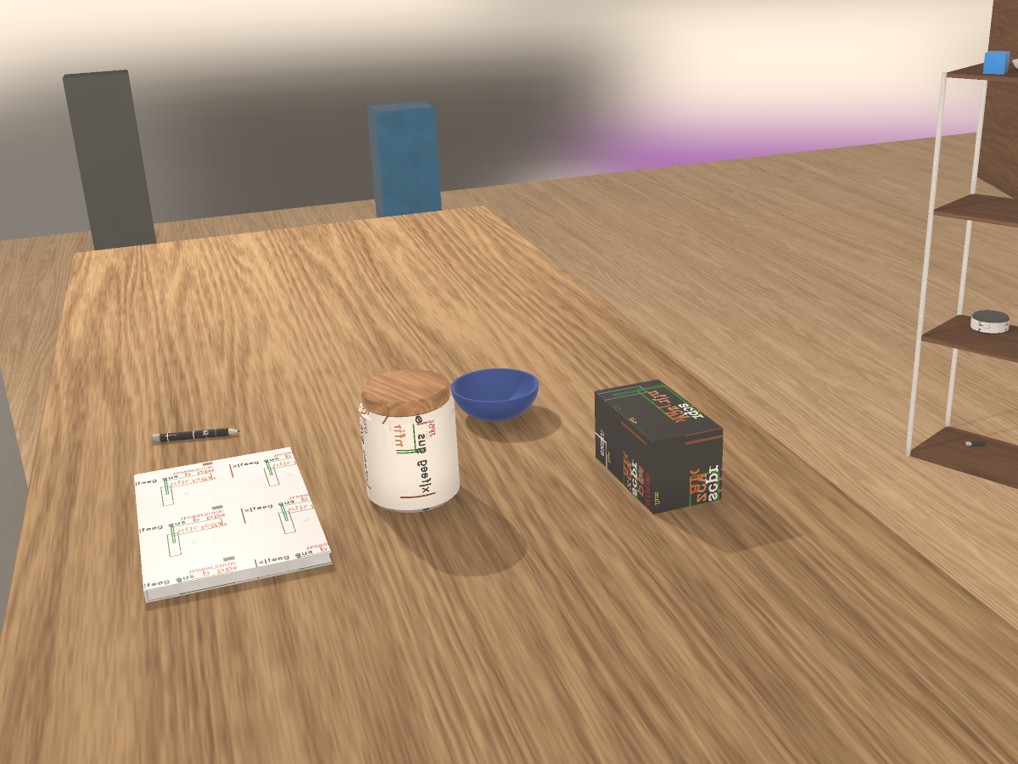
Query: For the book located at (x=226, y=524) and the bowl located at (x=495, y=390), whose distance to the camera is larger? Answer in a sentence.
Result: The bowl is more distant.
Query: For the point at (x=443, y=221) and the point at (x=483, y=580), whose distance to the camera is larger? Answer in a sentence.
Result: The point at (x=443, y=221) is more distant.
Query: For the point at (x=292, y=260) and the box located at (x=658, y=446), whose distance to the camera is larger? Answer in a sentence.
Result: The point at (x=292, y=260) is more distant.
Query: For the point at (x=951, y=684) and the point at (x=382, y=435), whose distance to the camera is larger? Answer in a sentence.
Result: The point at (x=382, y=435) is more distant.
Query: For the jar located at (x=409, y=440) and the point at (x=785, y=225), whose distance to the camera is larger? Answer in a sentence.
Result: The point at (x=785, y=225) is more distant.
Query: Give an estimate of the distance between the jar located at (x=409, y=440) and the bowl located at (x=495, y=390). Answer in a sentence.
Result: The distance is about 276 mm.
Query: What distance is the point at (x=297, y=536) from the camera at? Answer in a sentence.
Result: It's about 1009 mm away.
